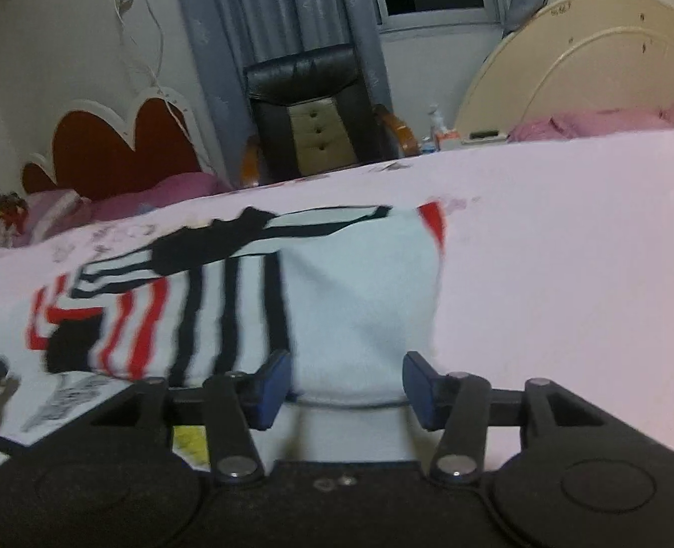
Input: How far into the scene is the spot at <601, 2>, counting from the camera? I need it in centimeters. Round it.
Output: about 99 cm
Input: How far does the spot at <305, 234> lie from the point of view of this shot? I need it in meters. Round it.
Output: about 0.34 m
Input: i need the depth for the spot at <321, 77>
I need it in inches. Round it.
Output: about 48 in
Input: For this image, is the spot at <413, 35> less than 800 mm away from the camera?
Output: no
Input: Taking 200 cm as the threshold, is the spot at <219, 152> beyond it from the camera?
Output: no
